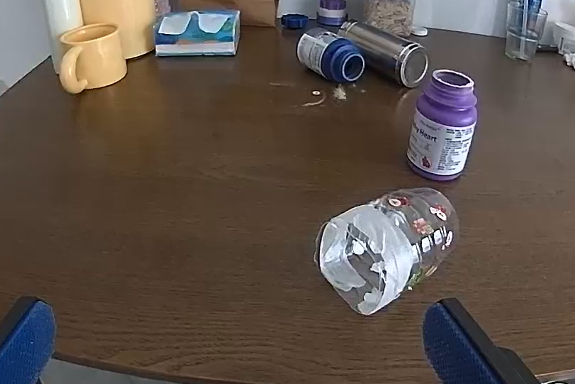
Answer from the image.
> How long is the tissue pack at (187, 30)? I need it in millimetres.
Looks like 133 millimetres.
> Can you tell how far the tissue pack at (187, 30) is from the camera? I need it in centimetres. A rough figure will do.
That's 66 centimetres.
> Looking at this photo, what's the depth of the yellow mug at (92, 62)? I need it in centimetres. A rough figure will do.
The depth is 59 centimetres.
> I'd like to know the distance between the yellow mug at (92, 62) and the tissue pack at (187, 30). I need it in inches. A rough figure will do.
About 6 inches, straight-line.
